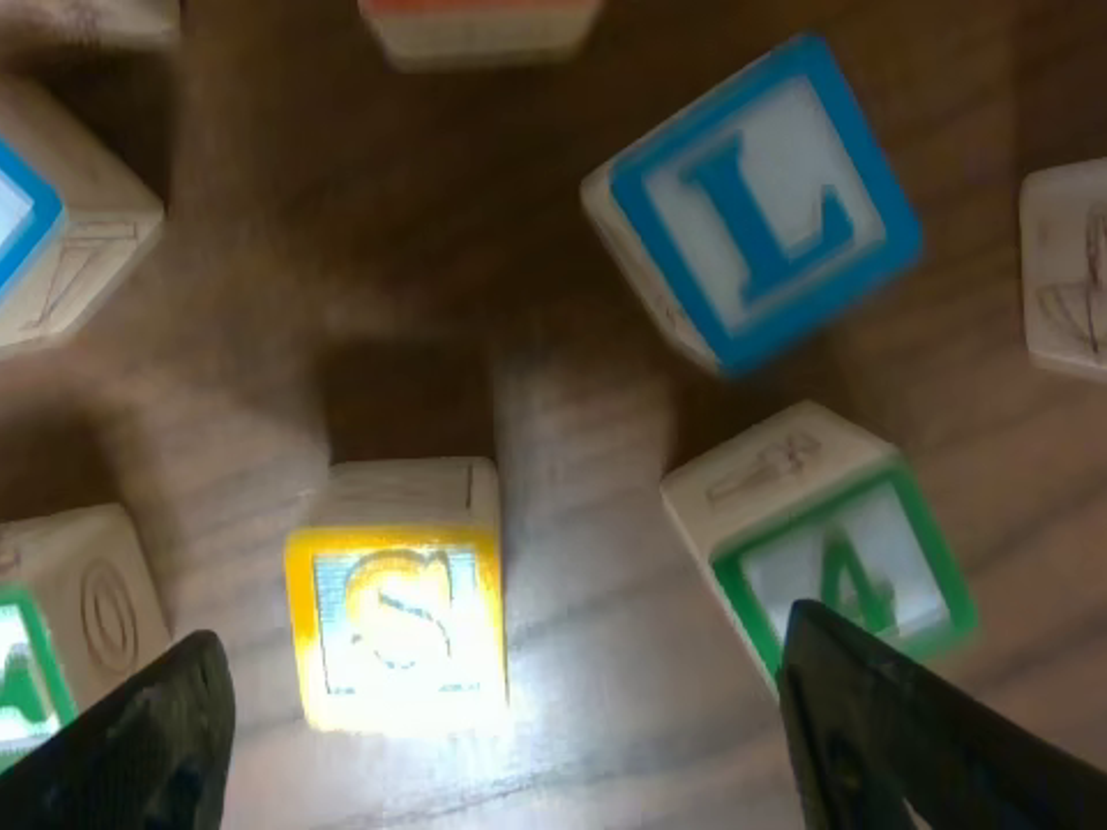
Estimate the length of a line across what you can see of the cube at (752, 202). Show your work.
Actual size ≈ 3.1 cm
Edge pixels: (690, 106), (828, 320)
Apparent size = √((828 - 690)² + (320 - 106)²) = 255 px
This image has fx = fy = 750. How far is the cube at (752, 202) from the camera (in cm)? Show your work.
Distance = focal length × actual size / apparent size = 750 × 3.1 / 255 = 9.1 cm
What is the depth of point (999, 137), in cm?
11.8
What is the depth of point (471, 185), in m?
0.121
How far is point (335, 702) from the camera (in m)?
0.108
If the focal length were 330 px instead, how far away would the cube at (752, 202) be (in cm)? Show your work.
Distance = focal length × actual size / apparent size = 330 × 3.1 / 255 = 4.0 cm
